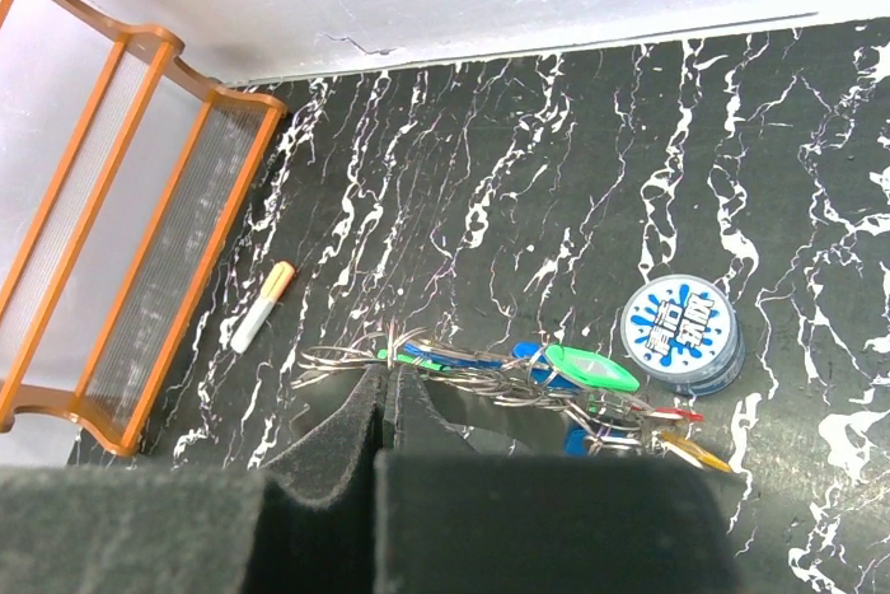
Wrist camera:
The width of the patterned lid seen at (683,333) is 8.4 cm.
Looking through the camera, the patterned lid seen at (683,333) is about 32.5 cm away.
